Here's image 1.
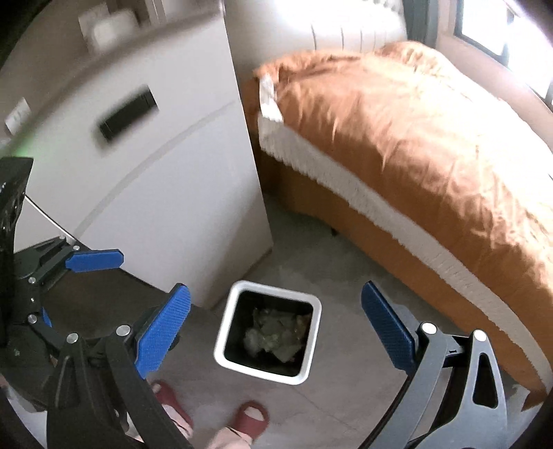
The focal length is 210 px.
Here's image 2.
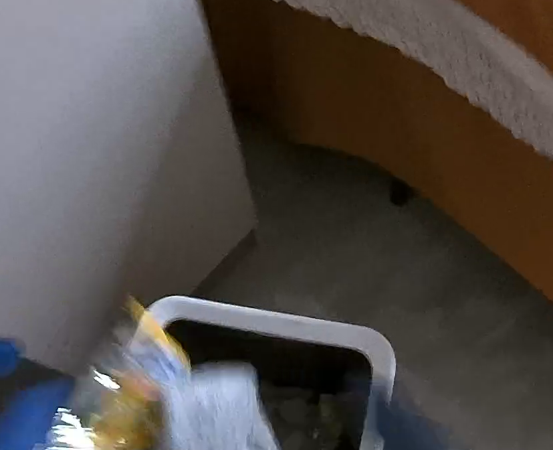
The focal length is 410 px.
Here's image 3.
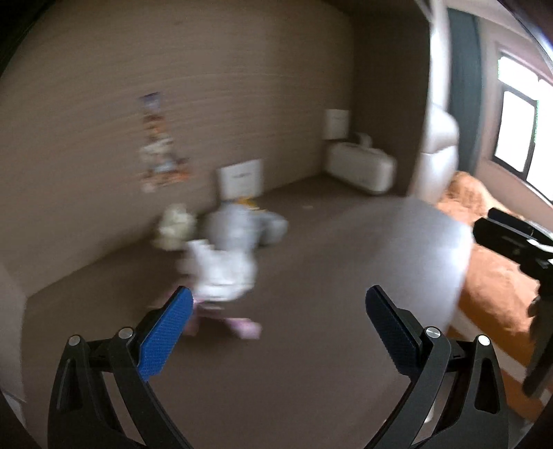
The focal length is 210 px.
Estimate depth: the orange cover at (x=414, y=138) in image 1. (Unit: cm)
37.1

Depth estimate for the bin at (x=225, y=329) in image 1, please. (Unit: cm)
42.8

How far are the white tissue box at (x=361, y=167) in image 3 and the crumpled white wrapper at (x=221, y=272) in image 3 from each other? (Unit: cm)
40.7

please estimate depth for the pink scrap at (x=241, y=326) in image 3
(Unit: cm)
20.7

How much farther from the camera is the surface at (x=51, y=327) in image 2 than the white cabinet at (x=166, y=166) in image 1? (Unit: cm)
9.6

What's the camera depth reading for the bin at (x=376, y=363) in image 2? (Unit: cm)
29.4

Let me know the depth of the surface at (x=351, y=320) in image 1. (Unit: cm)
67.0

